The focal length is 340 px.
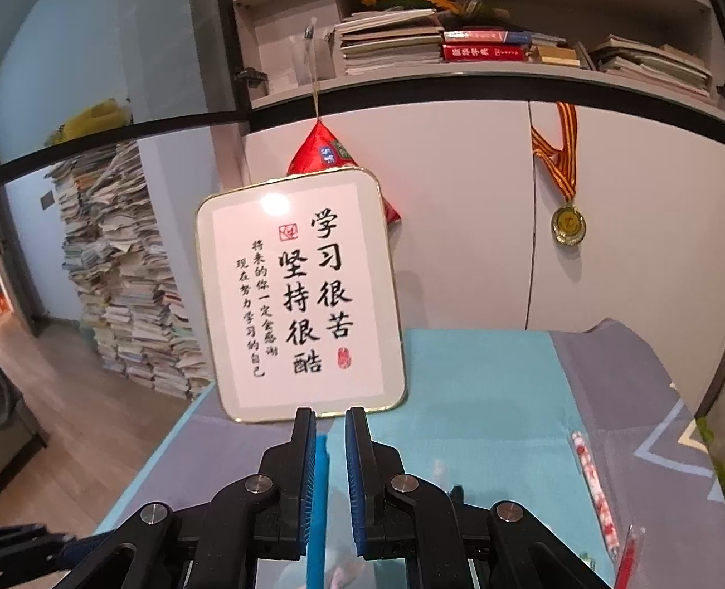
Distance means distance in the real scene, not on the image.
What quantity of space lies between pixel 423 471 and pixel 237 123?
658mm

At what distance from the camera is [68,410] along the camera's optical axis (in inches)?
42.52

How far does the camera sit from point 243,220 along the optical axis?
1.069 ft

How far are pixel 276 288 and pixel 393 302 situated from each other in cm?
11.3

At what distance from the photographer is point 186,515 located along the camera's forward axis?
63 millimetres

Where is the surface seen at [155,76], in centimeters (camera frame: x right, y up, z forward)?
(-40.6, 46.9, 50.9)

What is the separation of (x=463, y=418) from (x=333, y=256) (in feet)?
0.66

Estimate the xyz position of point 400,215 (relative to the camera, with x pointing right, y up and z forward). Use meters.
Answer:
(0.067, 0.137, 0.581)

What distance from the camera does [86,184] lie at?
87.5cm

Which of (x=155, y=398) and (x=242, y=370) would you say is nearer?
(x=242, y=370)

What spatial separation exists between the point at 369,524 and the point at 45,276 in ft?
10.01

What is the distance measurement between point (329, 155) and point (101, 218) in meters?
0.91

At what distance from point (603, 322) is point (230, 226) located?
1.762 feet

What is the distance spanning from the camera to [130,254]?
0.91 meters

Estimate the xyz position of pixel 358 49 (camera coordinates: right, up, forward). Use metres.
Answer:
(0.005, 0.453, 0.515)

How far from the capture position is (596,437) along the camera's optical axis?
250 mm

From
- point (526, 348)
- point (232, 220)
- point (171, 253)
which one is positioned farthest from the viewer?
point (171, 253)

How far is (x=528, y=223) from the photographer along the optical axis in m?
0.52

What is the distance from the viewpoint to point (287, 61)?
584 mm

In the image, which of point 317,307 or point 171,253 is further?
point 171,253

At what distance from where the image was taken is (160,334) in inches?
40.12

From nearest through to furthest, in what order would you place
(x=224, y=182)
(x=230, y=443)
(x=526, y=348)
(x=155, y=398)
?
1. (x=230, y=443)
2. (x=526, y=348)
3. (x=224, y=182)
4. (x=155, y=398)
